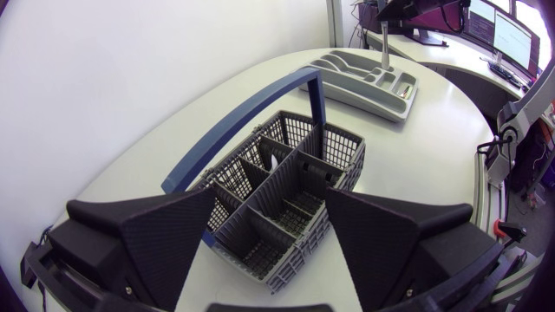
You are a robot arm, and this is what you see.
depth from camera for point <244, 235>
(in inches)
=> 8.9 inches.
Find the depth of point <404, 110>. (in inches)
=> 16.1 inches.
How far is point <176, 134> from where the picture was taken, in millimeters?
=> 547 millimeters.
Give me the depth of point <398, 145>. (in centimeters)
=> 36.6 centimeters.
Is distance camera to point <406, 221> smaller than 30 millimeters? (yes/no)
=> No.
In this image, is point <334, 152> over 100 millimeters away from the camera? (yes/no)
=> Yes.
